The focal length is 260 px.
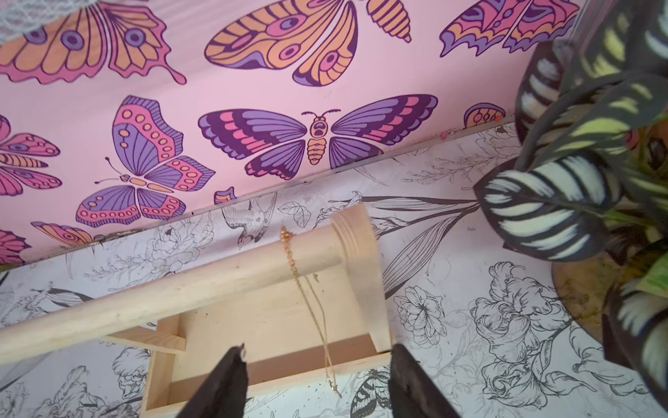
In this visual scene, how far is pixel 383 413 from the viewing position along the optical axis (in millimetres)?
277

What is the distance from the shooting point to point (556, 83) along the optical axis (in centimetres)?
14.5

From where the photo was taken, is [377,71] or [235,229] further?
[235,229]

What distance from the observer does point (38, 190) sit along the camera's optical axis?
42.6cm

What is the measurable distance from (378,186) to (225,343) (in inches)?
12.35

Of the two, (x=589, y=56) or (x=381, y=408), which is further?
(x=381, y=408)

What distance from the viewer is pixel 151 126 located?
15.11 inches

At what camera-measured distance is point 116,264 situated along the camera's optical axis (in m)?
0.460

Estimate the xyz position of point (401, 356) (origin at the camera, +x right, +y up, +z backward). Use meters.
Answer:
(0.022, -0.045, -0.087)

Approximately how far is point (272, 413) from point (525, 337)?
28.7 cm

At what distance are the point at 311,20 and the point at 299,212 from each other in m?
0.253

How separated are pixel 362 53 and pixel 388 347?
339 mm

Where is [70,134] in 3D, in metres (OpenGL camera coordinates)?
(-0.401, 0.105, -0.369)

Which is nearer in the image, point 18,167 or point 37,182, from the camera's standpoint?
point 18,167

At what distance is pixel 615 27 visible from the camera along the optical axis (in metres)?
0.126

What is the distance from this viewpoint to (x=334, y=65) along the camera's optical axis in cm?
37.0

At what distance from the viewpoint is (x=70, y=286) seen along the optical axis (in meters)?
0.452

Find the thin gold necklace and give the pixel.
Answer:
(292, 261)
